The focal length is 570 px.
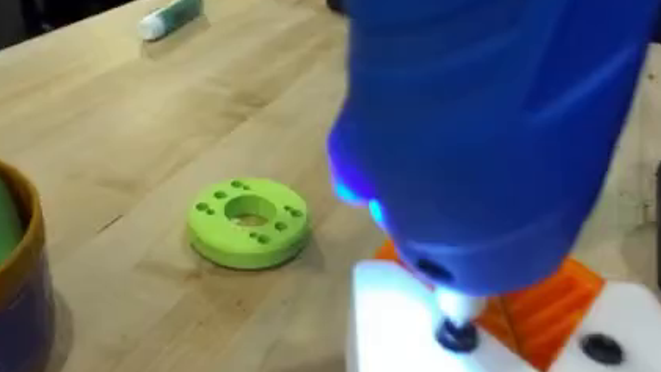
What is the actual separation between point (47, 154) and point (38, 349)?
0.25 meters

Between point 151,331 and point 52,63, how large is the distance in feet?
1.38

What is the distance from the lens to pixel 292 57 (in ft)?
2.32

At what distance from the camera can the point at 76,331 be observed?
0.34 meters

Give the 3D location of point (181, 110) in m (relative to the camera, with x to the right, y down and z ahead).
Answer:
(-0.150, -0.076, 0.576)

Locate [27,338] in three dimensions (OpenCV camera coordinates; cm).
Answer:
(-14.7, 7.4, 27.5)

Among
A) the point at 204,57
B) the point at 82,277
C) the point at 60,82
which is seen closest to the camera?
the point at 82,277

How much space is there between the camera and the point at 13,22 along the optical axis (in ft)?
9.80

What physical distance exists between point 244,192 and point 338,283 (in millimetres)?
103

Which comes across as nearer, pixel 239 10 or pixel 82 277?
pixel 82 277

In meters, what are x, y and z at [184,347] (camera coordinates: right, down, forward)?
(-0.087, 0.097, 0.341)

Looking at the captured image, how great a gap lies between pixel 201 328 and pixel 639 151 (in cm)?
47.6

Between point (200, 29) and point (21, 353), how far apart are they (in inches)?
22.28

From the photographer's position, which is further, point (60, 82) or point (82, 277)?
point (60, 82)

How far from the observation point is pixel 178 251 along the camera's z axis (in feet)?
1.34

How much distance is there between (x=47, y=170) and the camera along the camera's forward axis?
0.47 m

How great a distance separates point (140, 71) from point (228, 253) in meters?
0.34

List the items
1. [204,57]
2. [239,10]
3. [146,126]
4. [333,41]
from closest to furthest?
[146,126] → [204,57] → [333,41] → [239,10]

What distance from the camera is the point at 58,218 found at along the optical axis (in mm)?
425

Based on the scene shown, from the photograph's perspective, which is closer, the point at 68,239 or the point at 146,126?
the point at 68,239

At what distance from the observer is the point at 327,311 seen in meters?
0.37

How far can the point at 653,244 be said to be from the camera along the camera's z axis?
1.523 ft

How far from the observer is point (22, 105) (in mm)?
555
